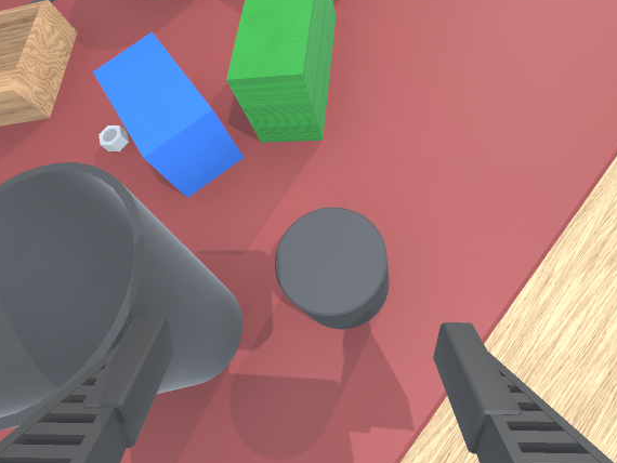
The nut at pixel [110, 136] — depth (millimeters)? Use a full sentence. In camera coordinates, the nut at pixel [110, 136] has a depth of 270 mm.
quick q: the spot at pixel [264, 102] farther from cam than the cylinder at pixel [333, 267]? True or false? True
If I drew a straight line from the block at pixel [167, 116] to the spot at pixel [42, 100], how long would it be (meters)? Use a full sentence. The block at pixel [167, 116] and the spot at pixel [42, 100] are 0.158 m apart.
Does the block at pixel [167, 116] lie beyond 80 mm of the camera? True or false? True
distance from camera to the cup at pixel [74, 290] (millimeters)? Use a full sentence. Along the camera's viewing axis, the cup at pixel [74, 290] is 165 mm out.
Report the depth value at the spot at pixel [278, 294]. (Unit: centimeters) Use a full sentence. The spot at pixel [278, 294] is at a depth of 20.3 cm.
